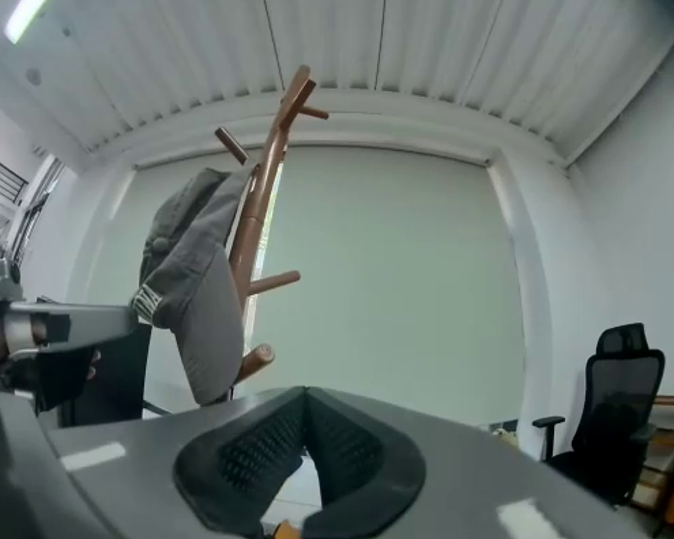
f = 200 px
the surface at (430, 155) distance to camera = 145.4 centimetres
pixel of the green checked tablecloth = green checked tablecloth not found
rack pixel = (274, 161)
